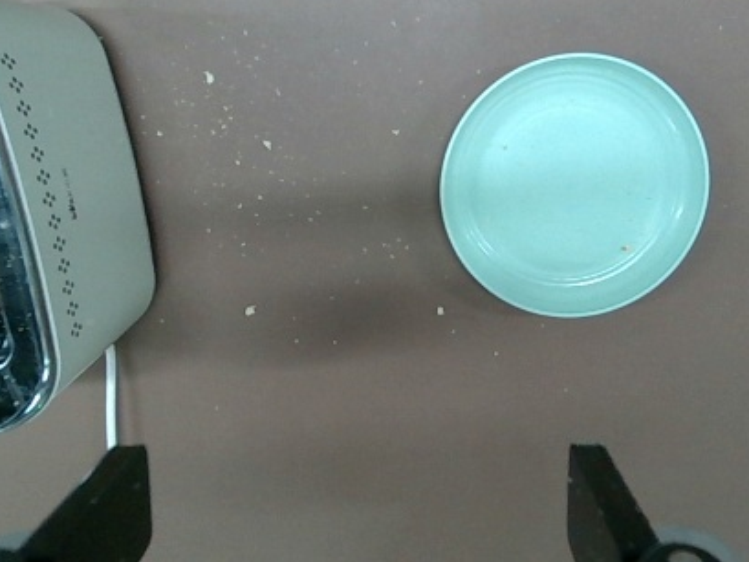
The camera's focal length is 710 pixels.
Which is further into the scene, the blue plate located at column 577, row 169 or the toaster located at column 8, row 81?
The blue plate.
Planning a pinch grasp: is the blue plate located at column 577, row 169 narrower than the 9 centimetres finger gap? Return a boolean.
False
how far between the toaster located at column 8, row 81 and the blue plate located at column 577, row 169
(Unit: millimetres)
Approx. 381 millimetres.
